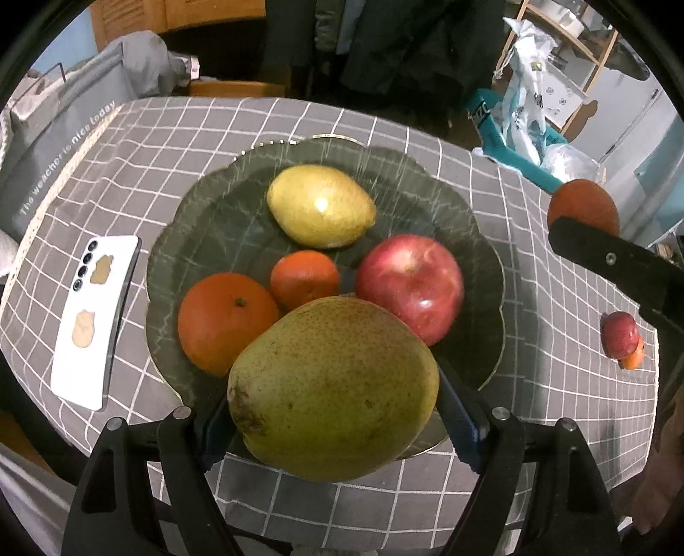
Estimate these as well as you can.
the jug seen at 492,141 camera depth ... not visible
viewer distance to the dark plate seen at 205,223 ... 18.0 centimetres
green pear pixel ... 334,389
